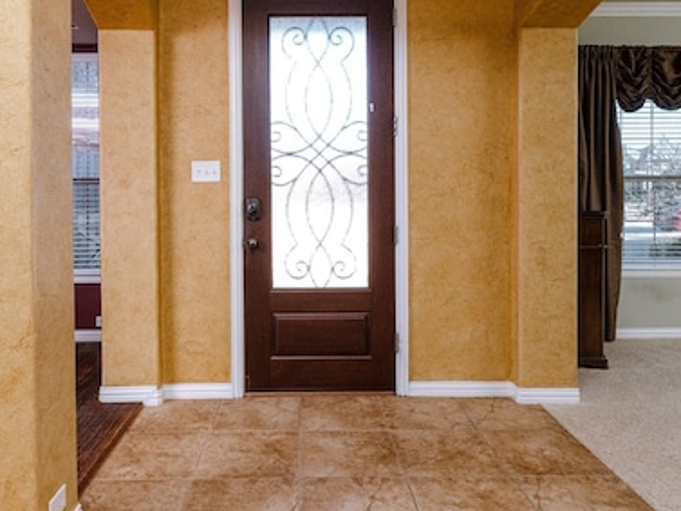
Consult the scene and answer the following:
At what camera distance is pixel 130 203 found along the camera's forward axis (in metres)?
2.92

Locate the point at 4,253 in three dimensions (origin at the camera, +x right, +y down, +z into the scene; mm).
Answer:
(-1034, -7, 1543)

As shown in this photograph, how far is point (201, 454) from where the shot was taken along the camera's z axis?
2577mm

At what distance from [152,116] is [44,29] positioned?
4.10 ft

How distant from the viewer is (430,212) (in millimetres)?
3177

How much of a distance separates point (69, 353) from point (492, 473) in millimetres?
1867

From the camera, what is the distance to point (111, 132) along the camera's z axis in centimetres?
287

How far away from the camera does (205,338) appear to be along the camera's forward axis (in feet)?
10.4

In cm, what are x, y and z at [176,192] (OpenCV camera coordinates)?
(-100, -39, 306)

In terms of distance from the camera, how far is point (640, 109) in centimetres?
446

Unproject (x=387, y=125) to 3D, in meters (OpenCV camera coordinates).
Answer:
(0.28, -0.79, 3.12)

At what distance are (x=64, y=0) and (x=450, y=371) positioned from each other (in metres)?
2.80

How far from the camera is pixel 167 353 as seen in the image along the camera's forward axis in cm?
317

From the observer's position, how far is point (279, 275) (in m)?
3.22

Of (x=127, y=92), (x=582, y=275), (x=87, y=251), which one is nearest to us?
(x=127, y=92)

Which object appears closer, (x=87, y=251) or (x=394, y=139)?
(x=394, y=139)

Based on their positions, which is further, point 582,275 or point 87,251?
point 87,251

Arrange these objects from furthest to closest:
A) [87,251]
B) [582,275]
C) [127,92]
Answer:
[87,251], [582,275], [127,92]

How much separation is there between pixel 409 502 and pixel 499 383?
1.31 metres

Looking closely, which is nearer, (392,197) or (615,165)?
(392,197)

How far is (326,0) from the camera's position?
3029 millimetres

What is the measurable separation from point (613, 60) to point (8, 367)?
14.8 feet

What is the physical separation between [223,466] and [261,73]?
215cm
